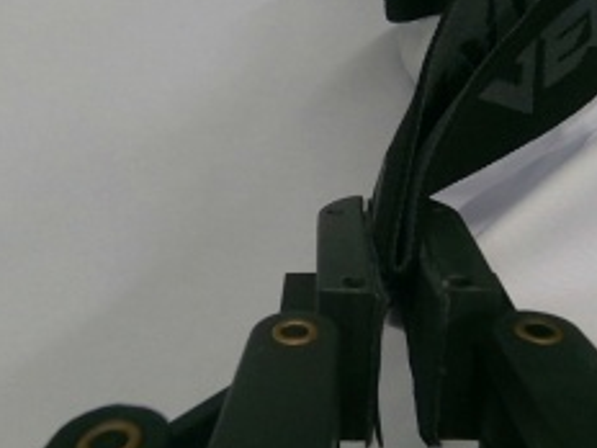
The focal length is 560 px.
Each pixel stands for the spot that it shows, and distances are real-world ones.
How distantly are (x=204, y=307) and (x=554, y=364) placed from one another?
0.348 feet

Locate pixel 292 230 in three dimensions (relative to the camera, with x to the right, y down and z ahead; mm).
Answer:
(-2, 2, 166)

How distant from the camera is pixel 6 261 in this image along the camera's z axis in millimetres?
162

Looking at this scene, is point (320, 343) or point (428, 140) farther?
point (428, 140)

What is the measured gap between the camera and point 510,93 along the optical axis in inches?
3.99

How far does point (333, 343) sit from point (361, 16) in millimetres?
171

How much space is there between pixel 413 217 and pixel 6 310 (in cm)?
11.9

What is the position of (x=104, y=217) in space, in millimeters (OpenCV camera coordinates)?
(-57, -2, 169)

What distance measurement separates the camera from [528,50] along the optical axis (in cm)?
9.7

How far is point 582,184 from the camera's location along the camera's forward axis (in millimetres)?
148

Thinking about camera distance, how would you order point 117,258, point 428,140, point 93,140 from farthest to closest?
point 93,140, point 117,258, point 428,140

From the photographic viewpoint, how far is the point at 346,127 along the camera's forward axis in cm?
18.5

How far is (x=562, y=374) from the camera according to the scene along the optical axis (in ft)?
0.21

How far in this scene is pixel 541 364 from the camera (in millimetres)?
65

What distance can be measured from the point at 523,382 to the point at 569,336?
12 mm

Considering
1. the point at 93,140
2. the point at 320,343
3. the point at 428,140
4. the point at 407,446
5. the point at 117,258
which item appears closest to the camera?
the point at 320,343

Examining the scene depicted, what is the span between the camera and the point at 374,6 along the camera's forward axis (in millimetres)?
215

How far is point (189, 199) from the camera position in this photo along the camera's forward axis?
17.1 centimetres

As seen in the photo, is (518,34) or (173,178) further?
(173,178)

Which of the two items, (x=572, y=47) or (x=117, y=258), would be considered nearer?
(x=572, y=47)

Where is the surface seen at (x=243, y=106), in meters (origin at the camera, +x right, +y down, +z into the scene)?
(-0.018, -0.040, 0.190)

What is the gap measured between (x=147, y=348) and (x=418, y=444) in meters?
0.07

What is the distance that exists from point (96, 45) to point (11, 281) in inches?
3.64
